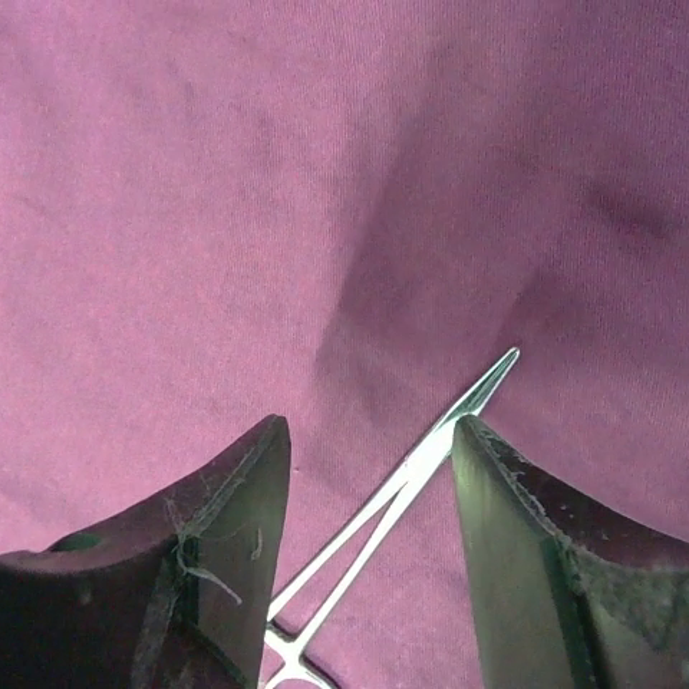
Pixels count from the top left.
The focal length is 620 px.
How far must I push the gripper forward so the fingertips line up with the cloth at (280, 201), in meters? Roughly 0.048 meters ahead of the tips.
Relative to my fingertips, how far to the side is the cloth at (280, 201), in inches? 0.9 inches to the left, approximately.
